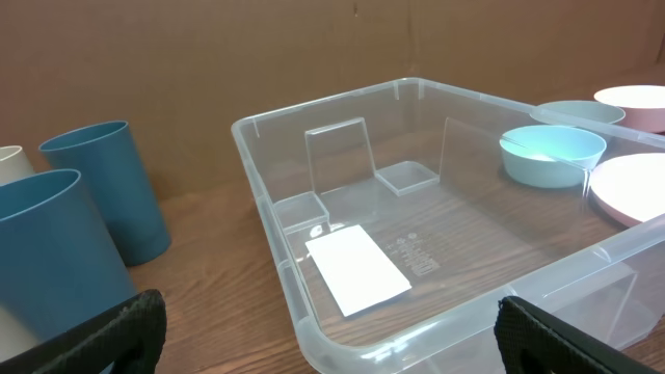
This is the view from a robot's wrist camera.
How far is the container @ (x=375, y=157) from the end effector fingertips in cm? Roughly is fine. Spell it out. Forty-three centimetres.
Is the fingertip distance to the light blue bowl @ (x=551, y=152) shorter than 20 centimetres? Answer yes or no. No.
